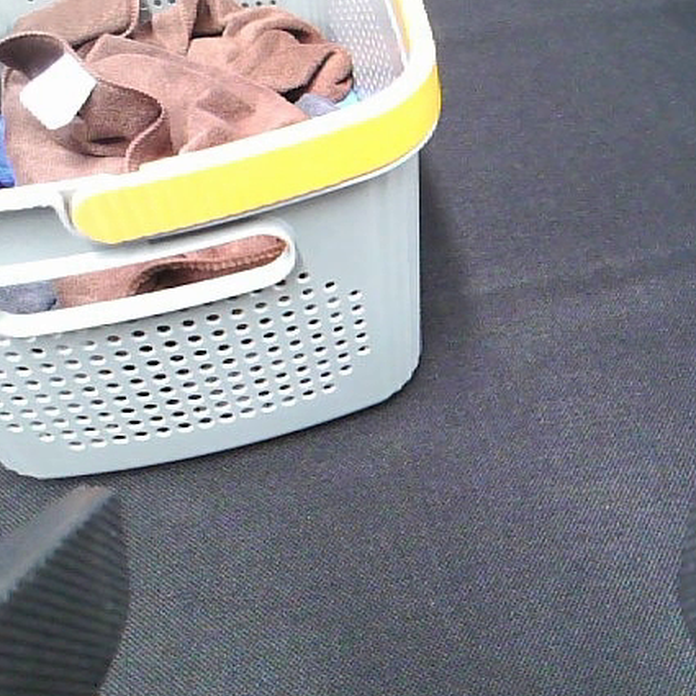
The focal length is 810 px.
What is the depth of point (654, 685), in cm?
34.1
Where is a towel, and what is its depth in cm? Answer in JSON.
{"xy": [212, 72], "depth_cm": 51.2}
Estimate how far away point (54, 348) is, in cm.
33.5
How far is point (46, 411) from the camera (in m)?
0.368
